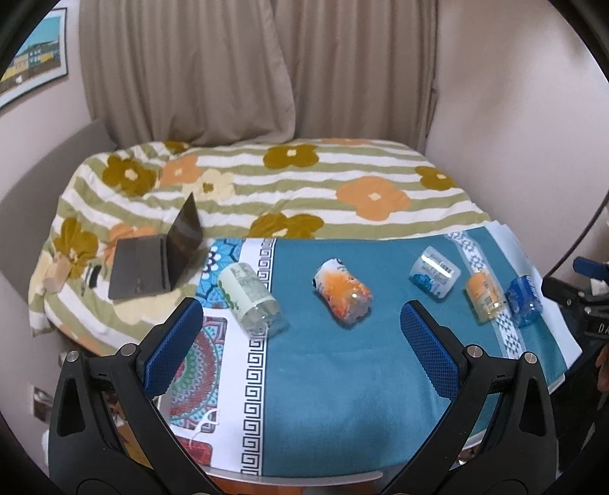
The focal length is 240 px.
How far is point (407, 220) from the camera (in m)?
0.785
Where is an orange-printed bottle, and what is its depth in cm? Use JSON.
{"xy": [347, 296], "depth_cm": 30.5}
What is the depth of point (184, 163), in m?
1.087
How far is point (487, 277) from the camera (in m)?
0.307
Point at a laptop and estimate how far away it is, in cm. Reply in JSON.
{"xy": [149, 265], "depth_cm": 63.5}
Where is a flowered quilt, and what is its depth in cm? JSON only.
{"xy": [320, 188], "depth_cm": 91.6}
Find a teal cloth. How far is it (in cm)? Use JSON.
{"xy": [352, 403], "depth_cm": 24.2}
